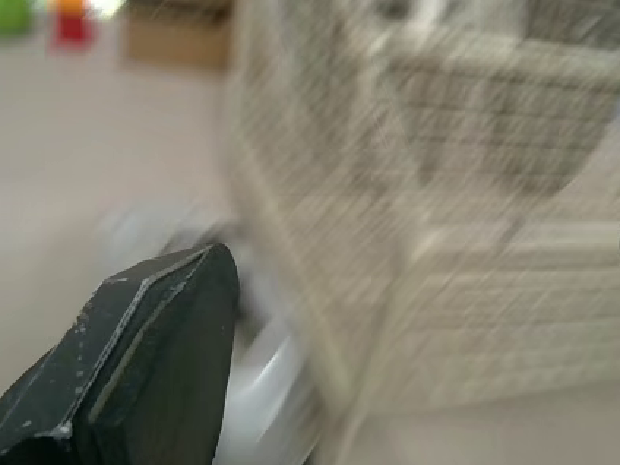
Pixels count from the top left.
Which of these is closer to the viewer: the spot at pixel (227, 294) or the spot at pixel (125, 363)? spot at pixel (125, 363)
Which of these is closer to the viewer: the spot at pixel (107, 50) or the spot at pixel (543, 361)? spot at pixel (543, 361)
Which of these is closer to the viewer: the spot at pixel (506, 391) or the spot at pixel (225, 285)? spot at pixel (225, 285)
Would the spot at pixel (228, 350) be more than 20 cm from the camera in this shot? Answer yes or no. no
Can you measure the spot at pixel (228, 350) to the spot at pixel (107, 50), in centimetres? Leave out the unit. 46.8
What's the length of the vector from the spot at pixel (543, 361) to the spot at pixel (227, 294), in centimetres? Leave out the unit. 19.5
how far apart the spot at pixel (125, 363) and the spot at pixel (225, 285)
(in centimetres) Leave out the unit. 3.3
